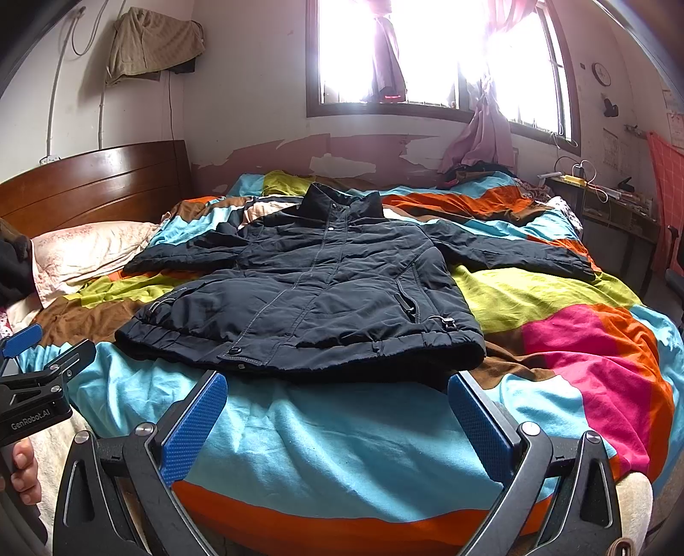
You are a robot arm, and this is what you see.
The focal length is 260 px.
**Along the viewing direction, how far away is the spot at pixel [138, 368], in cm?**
Approximately 27.2 centimetres.

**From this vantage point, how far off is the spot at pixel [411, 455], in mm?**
About 177 millimetres.

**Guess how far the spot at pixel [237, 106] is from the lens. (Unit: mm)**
I'd say 1246 millimetres.

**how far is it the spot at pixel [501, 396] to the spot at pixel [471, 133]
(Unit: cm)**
Close to 144.4 centimetres.

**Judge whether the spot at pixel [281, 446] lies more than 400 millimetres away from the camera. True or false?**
False.

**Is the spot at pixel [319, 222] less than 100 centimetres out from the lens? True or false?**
True.

